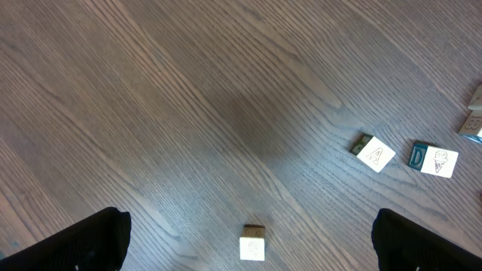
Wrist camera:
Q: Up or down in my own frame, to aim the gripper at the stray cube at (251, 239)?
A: The gripper should go down.
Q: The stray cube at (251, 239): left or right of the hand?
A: The answer is right.
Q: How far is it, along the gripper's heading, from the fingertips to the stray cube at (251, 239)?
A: 14 cm ahead.
